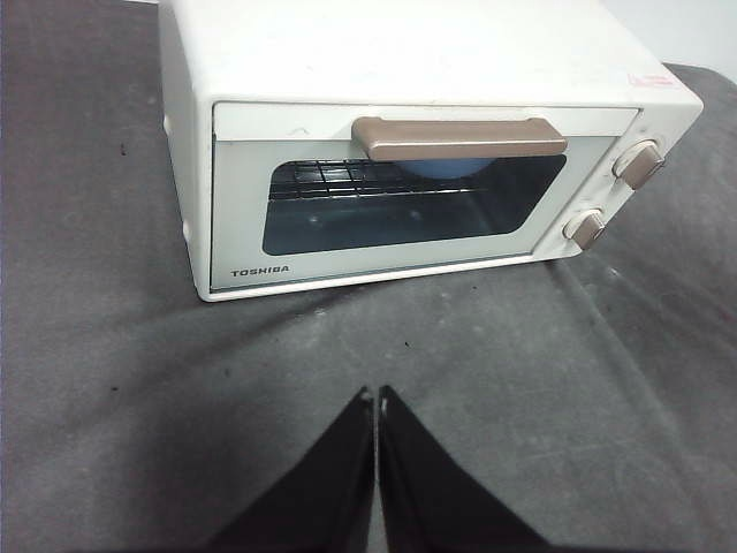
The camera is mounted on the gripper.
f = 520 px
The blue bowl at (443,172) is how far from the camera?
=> 38.5 centimetres
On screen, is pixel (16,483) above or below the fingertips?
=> Below
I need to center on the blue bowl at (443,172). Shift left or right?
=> Right
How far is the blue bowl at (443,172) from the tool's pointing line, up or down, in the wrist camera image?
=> Up: 0.9 centimetres
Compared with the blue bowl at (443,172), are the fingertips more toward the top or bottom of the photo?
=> Bottom
